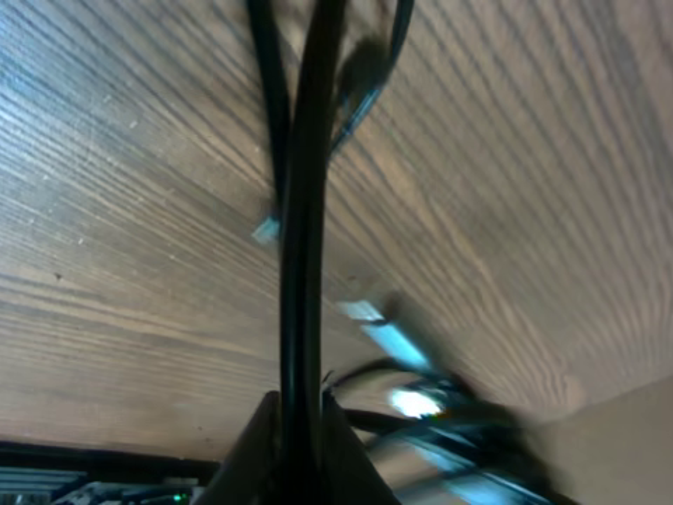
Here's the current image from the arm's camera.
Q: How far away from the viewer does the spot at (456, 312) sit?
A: It's about 35.8 cm away.
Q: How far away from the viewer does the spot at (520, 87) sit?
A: It's about 19.9 cm away.
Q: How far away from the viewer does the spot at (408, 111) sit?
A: It's about 19.2 cm away.
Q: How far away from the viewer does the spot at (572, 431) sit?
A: It's about 77.9 cm away.
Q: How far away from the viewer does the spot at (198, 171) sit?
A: It's about 18.7 cm away.
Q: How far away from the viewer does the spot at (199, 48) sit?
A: It's about 14.8 cm away.
